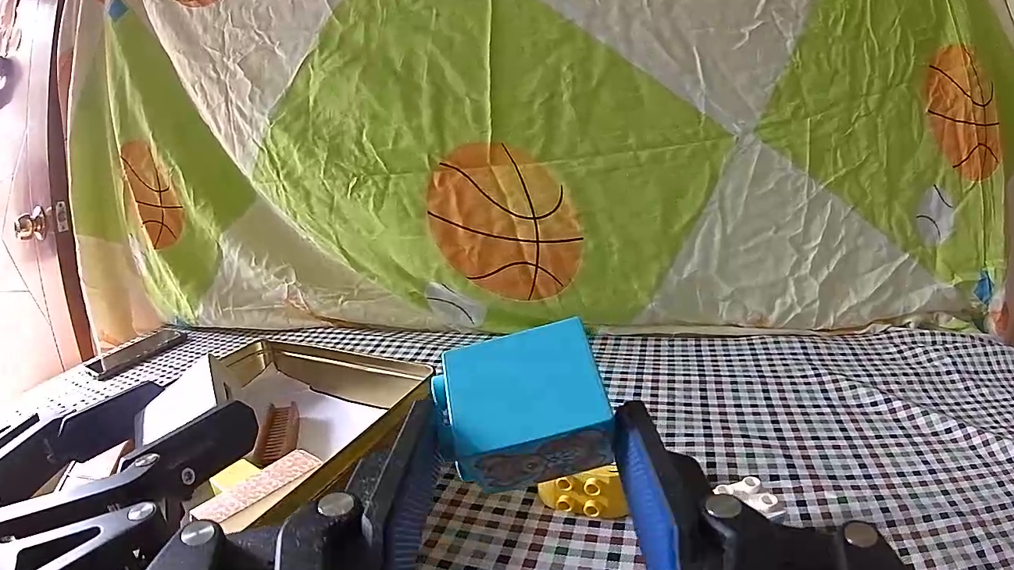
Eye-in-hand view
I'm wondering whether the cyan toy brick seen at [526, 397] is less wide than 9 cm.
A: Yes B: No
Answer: A: Yes
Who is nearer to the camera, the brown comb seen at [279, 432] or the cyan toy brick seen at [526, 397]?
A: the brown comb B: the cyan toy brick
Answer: B: the cyan toy brick
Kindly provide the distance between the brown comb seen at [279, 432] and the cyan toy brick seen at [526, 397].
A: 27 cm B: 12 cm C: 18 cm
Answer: A: 27 cm
